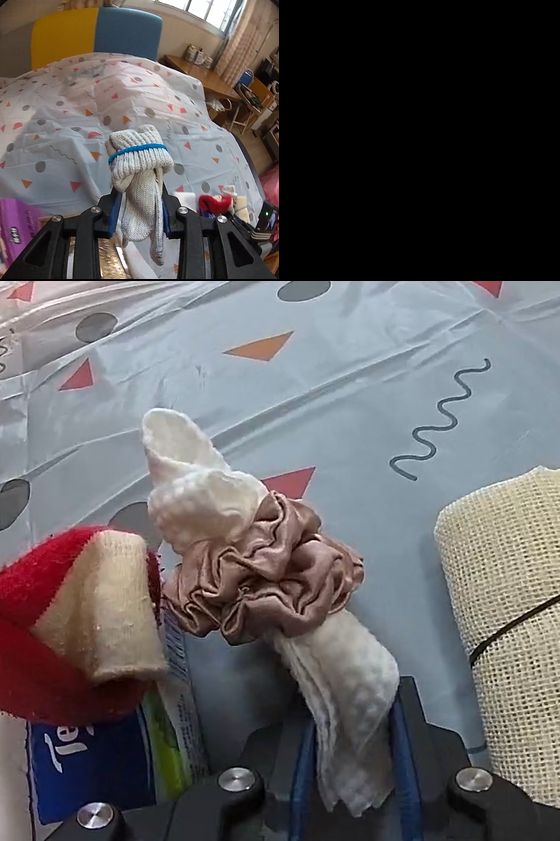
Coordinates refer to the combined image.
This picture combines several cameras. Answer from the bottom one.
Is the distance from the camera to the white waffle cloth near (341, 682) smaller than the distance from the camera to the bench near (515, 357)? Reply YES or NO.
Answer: YES
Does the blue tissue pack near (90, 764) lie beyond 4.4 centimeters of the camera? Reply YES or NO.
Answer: YES
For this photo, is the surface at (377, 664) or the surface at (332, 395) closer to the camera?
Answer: the surface at (377, 664)
